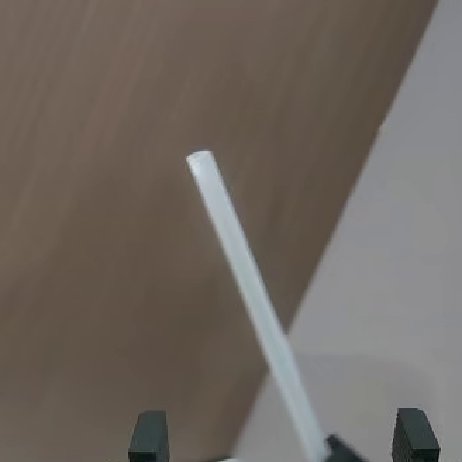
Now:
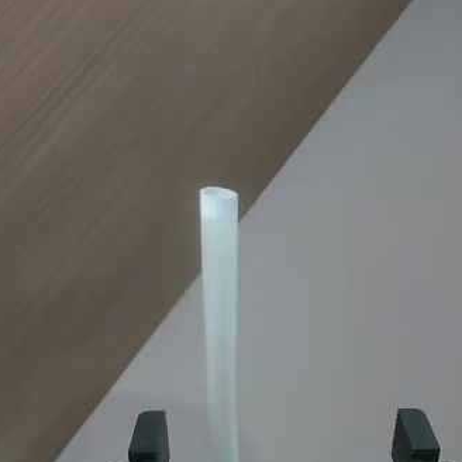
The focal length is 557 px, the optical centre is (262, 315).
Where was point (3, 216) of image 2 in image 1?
[141, 222]
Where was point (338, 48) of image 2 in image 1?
out of view
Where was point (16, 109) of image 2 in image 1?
[125, 133]
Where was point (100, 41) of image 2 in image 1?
[177, 53]
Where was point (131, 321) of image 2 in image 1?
[280, 289]
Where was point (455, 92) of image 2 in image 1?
out of view
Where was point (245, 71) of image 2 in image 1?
[321, 27]
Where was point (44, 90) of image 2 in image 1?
[143, 110]
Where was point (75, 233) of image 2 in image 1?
[205, 221]
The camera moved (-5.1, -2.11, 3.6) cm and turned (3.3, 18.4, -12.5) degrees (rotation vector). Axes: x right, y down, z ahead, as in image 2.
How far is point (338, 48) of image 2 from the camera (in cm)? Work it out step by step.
Same point in image 1: out of view, so can't triangulate
Depth ≈ 75.5 cm
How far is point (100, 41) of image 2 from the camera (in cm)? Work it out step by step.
Same point in image 1: (177, 53)
Lens distortion: small
Corrected for the turn = (177, 53) rotated by (-3.3, -18.4, 12.5) degrees = (47, 37)
Shift in x = 47 - 100 = -53 px
Pixels from centre = 47 - 262 = -215 px
Depth = (focal length · move right - pixels from centre · move ahead) / shift = (557 · (-5.1) - (-215) · 3.6) / (-53) = (-2840.7 - (-774)) / (-53) = -2066.7 / (-53) = 39.0 cm
